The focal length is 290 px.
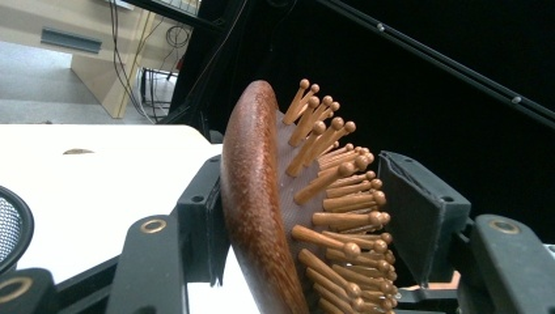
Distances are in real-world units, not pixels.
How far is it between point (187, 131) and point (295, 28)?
920 millimetres

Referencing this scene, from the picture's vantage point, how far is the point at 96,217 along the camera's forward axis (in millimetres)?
304

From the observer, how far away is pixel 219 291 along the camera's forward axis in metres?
0.30

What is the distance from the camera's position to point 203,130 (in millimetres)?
1465

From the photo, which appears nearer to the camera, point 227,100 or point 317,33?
point 317,33

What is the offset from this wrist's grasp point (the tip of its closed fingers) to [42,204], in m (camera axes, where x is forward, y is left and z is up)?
(0.173, 0.249, -0.041)

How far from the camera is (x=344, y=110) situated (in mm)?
1189

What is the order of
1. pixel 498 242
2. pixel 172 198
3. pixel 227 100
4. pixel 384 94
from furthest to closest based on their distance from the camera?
pixel 227 100
pixel 384 94
pixel 172 198
pixel 498 242

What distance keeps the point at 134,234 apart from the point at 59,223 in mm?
283

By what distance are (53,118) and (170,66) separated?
614 millimetres

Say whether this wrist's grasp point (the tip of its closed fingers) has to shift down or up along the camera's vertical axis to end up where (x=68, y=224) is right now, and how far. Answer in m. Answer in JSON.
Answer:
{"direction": "down", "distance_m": 0.060}

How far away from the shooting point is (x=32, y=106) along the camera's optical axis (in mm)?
1291

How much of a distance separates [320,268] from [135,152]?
41.5cm

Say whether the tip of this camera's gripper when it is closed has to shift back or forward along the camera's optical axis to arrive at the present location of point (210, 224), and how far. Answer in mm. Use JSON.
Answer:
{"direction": "back", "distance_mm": 36}

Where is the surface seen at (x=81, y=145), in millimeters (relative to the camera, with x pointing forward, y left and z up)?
(402, 280, 16)

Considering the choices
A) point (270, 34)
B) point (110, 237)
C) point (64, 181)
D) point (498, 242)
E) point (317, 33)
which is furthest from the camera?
point (270, 34)

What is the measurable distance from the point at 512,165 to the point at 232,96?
1195mm

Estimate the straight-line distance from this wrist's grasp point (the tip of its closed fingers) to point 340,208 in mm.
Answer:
25

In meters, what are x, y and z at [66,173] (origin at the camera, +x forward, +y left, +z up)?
(0.332, 0.250, -0.019)

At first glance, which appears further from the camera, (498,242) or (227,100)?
(227,100)

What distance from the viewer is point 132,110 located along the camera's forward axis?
1.63 meters

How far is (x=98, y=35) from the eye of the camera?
48.98 inches

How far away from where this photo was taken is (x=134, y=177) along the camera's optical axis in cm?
38.1

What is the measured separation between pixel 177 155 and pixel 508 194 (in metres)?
1.00

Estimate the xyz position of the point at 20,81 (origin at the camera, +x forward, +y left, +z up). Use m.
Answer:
(1.389, 1.270, 0.371)

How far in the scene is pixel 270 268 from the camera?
63 millimetres

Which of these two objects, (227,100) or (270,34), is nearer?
(270,34)
